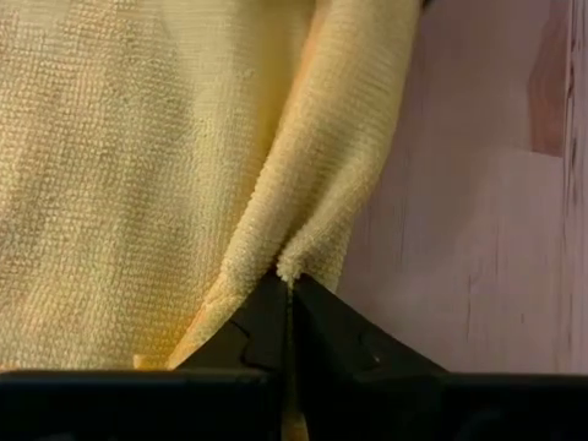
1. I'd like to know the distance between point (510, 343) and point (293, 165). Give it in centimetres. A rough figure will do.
8 cm
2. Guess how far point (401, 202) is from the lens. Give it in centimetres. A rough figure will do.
11 cm
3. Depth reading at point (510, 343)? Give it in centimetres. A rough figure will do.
11 cm
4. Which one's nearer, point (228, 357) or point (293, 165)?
Point (228, 357)
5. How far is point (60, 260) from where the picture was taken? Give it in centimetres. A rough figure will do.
9 cm
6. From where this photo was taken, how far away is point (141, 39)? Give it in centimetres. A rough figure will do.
10 cm
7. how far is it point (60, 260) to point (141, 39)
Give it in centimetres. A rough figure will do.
6 cm
